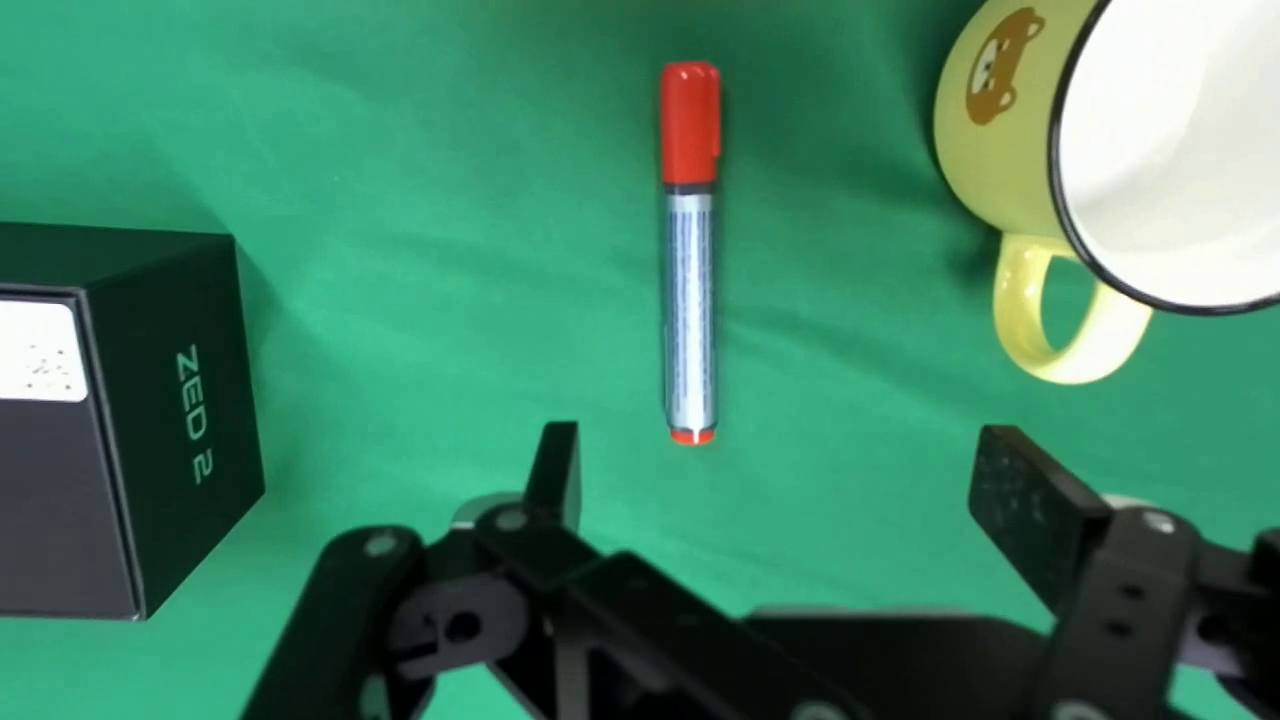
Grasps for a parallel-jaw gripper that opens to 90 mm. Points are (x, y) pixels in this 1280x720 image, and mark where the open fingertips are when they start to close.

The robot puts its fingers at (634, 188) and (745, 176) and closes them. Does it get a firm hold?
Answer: Yes

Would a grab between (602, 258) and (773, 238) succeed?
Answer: Yes

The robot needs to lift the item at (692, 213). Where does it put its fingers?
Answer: [[635, 265], [744, 261]]

